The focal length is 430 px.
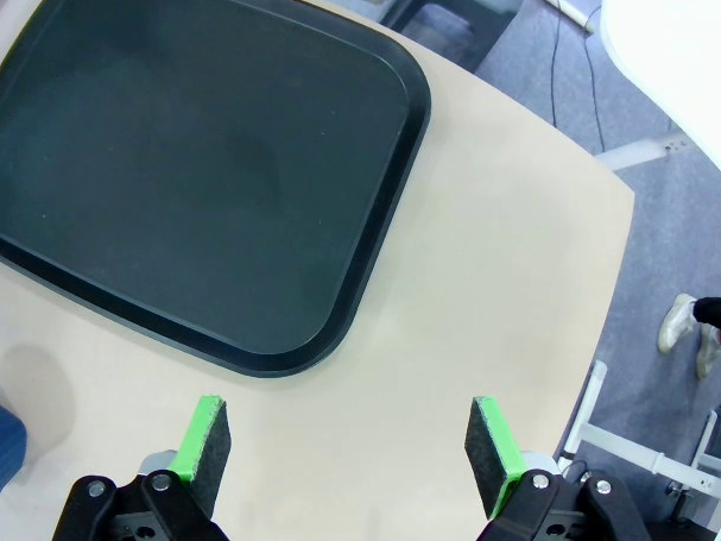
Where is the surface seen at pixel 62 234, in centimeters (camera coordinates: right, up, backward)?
(-21.4, 2.6, -25.6)

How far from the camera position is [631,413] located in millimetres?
1404

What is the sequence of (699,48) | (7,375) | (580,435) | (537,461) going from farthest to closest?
(580,435)
(699,48)
(7,375)
(537,461)

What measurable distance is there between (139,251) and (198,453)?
209mm

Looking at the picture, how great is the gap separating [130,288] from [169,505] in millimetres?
223

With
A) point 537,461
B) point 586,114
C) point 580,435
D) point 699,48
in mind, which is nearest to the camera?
point 537,461

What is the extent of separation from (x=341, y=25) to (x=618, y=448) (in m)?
1.42

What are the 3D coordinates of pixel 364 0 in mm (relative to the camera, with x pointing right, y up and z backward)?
(11, 868, -1195)

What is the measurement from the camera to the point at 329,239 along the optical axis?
30.0cm

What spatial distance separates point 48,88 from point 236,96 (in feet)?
0.53

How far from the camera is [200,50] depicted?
0.922ft

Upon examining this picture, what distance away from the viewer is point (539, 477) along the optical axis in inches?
3.74

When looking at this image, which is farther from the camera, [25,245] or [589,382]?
[589,382]

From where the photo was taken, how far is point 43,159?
0.25 m

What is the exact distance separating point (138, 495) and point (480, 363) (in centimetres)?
28.6

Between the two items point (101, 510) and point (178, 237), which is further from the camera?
point (178, 237)

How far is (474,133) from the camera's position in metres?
0.33

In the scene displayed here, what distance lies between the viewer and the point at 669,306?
4.788ft

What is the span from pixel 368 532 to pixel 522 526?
10.83 inches

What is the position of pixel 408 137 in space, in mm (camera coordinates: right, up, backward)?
(36, 100, -311)

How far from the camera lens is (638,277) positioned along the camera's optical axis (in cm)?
141.8

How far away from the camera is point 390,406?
12.27 inches

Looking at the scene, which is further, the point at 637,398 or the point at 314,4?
the point at 637,398
